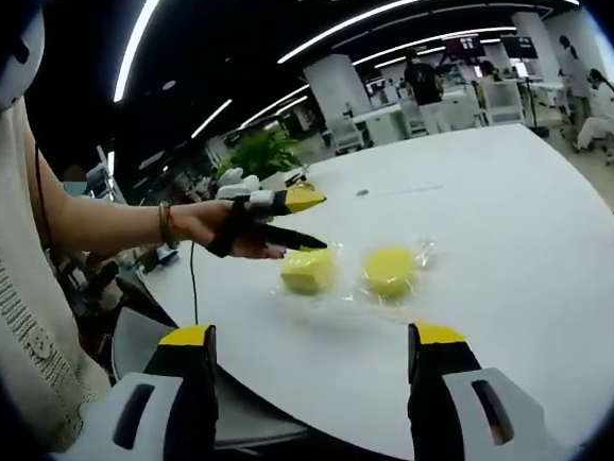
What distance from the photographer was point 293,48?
332.1 cm

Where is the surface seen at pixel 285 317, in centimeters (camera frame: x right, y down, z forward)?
(-3.9, 15.5, 38.1)

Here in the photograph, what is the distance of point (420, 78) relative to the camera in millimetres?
1976

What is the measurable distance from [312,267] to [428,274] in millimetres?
202

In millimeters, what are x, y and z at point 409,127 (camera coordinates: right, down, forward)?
(1452, -1462, 2718)

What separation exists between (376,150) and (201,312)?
106.8 cm

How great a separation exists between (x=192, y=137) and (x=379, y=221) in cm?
570.4

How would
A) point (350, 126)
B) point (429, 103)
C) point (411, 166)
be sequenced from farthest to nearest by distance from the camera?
point (350, 126), point (429, 103), point (411, 166)

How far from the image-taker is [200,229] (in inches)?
11.69

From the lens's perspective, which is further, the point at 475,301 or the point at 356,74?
the point at 356,74

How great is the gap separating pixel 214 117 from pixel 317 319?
5771mm

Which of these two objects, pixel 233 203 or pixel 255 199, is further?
pixel 233 203

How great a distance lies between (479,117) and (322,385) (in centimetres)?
332.6

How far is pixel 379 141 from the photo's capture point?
9.903 ft

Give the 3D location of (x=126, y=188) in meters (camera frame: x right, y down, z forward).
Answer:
(-4.587, -1.054, 4.276)

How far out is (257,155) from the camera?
87.7 cm

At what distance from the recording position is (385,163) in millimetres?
852

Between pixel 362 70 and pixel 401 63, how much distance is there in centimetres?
104.1

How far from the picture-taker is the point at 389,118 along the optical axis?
2.730 m

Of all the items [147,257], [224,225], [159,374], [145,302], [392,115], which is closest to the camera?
[159,374]

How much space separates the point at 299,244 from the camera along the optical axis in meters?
0.352

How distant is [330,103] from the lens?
16.085ft

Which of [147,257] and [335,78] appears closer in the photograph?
[147,257]
